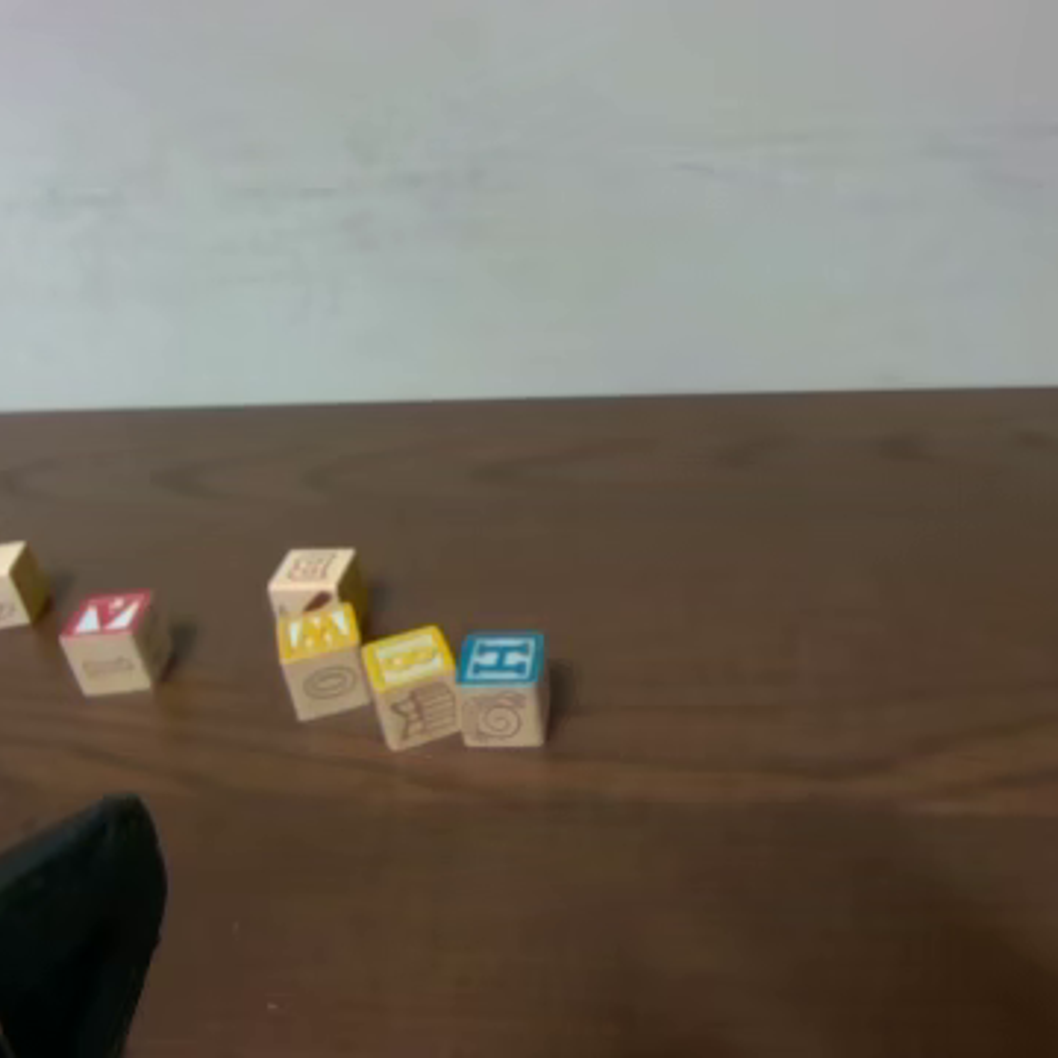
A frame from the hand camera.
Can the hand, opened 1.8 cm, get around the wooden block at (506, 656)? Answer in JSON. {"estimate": false}
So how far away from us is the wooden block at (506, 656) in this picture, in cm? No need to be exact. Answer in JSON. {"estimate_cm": 34}
